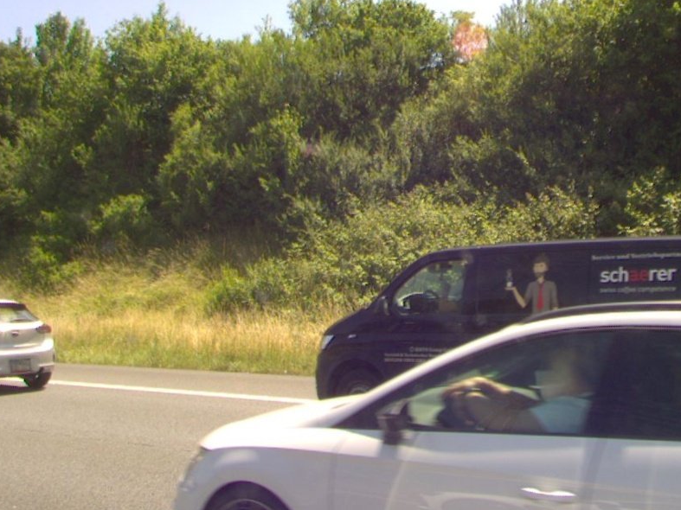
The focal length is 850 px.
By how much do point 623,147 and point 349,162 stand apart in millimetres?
8468

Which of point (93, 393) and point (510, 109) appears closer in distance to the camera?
point (93, 393)

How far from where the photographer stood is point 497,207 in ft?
72.4

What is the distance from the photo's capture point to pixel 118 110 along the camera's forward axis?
35261 mm

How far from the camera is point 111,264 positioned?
1186 inches

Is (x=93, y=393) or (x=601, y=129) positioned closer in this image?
(x=93, y=393)

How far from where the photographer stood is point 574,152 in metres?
22.7

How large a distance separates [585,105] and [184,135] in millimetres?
14782

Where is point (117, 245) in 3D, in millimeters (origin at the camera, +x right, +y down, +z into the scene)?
(-7809, -327, 30529)

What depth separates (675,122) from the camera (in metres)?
22.4

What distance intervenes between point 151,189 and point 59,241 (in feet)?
12.3

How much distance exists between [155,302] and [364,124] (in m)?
8.48

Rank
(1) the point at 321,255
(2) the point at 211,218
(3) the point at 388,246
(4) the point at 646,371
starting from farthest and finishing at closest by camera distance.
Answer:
(2) the point at 211,218, (1) the point at 321,255, (3) the point at 388,246, (4) the point at 646,371

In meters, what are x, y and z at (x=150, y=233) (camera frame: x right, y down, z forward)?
(-6.53, -0.69, 30.06)

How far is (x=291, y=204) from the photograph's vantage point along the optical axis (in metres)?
26.9

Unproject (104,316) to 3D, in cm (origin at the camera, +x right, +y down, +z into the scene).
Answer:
(-699, 178, 2571)

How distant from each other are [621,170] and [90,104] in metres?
26.6

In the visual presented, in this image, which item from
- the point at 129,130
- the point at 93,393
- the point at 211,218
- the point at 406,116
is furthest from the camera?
the point at 129,130

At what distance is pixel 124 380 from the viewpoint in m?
15.0

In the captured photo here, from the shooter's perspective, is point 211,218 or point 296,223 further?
point 211,218

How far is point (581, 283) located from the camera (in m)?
7.66

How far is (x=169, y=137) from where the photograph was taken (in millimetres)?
33687

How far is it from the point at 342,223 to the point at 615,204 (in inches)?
349
